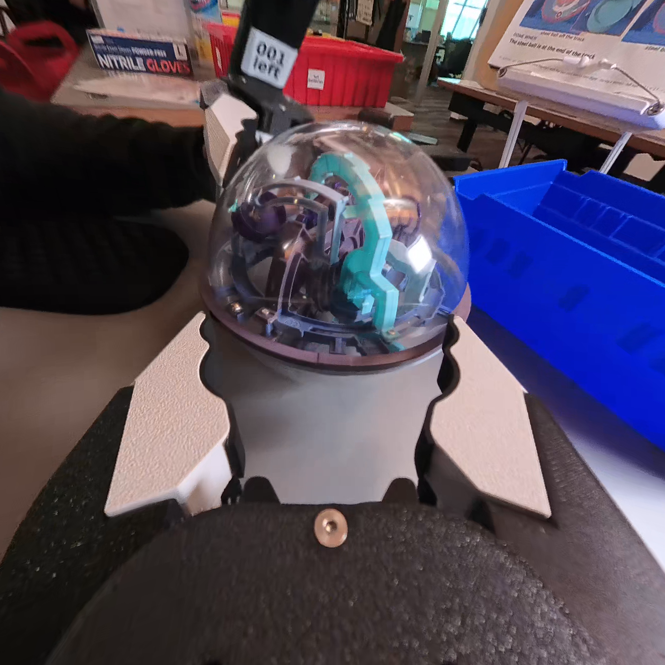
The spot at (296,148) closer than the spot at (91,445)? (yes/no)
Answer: No
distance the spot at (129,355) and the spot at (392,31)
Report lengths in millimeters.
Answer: 3756 millimeters
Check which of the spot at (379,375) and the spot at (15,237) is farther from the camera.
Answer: The spot at (15,237)
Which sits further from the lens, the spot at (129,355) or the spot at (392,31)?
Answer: The spot at (392,31)
